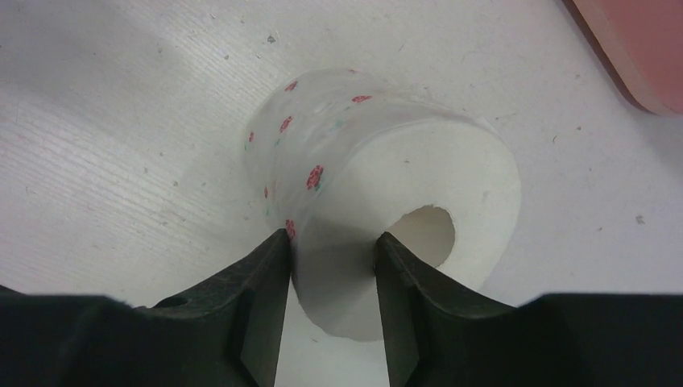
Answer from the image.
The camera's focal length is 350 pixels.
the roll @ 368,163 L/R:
right
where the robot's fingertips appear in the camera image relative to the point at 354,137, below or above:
below
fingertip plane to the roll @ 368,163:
1cm
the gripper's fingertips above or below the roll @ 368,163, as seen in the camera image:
below
